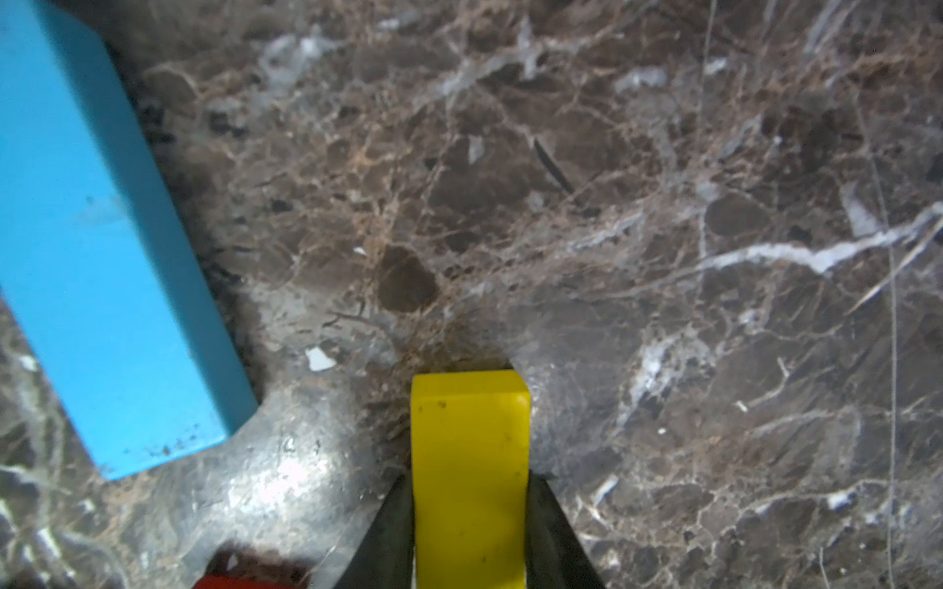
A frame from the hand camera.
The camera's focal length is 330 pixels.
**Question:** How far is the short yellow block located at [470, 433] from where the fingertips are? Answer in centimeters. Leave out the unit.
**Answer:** 2.5

